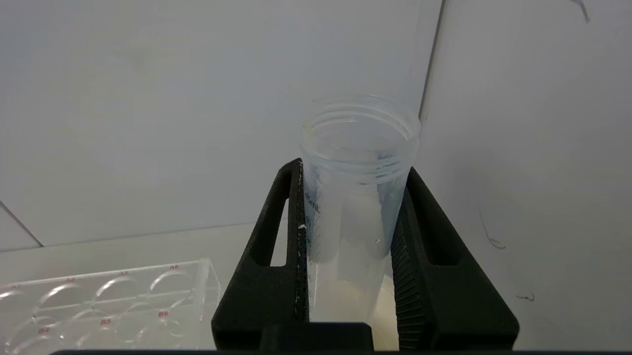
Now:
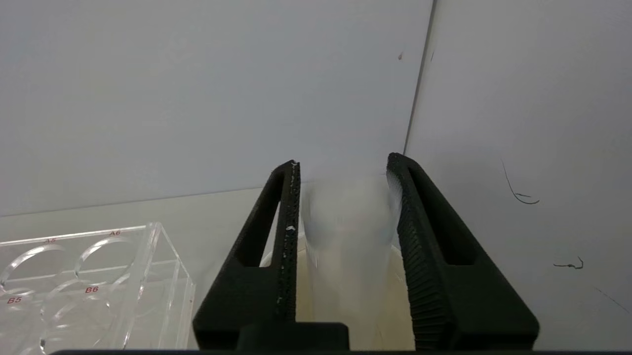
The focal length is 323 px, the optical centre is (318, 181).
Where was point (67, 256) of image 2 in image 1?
[139, 286]
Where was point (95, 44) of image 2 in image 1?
[156, 113]
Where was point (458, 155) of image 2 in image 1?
[448, 201]
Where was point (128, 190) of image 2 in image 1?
[168, 222]
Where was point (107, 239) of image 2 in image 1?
[169, 272]
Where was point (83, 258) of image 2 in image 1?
[151, 288]
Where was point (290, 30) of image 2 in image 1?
[311, 100]
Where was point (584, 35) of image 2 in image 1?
[529, 137]
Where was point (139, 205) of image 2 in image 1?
[177, 235]
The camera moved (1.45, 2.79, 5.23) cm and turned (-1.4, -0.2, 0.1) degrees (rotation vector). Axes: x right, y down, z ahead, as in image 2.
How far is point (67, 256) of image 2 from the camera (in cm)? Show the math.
In image 1: (139, 286)
Lens distortion: small
Corrected for the turn = (139, 286) rotated by (1.4, 0.2, -0.1) degrees = (142, 277)
Disparity in x = 142 − 67 = 75 px
Pixels from centre = 142 − 318 = -176 px
Depth = (focal length × move right − pixels from centre × move ahead) ÷ disparity = (323 × 1.45 − (-176) × 5.23) ÷ 75 = (468.35 − (-920.48)) ÷ 75 = 1388.83 ÷ 75 = 18.5 cm
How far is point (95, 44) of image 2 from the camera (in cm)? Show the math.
In image 1: (156, 113)
Lens distortion: small
Corrected for the turn = (156, 113) rotated by (1.4, 0.2, -0.1) degrees = (156, 105)
Disparity in x = 156 − 95 = 61 px
Pixels from centre = 156 − 318 = -162 px
Depth = (focal length × move right − pixels from centre × move ahead) ÷ disparity = (323 × 1.45 − (-162) × 5.23) ÷ 61 = (468.35 − (-847.26)) ÷ 61 = 1315.61 ÷ 61 = 21.6 cm
